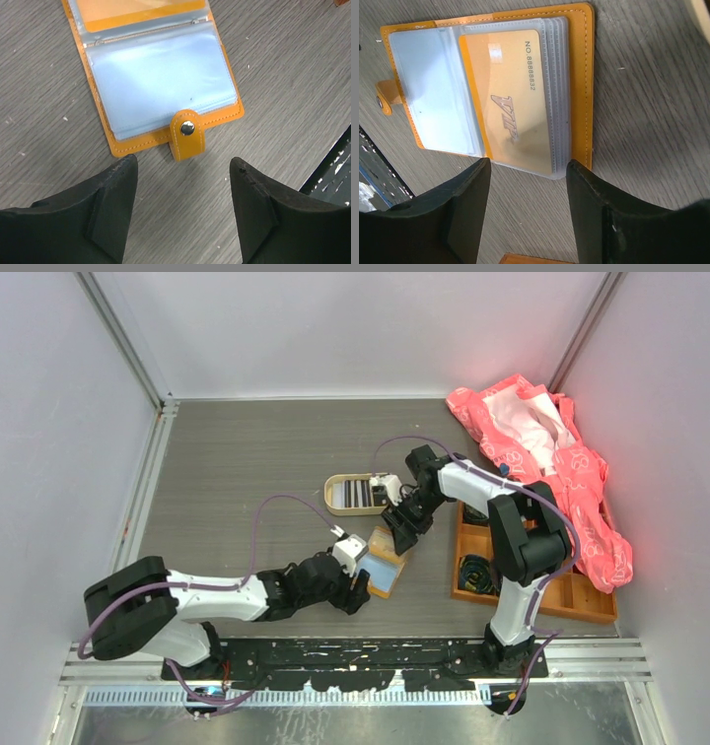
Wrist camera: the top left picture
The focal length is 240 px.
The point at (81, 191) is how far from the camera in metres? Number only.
0.091
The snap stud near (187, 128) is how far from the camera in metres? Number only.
0.151
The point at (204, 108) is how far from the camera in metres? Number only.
0.169
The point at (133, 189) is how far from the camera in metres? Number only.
0.141
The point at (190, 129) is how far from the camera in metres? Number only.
0.152
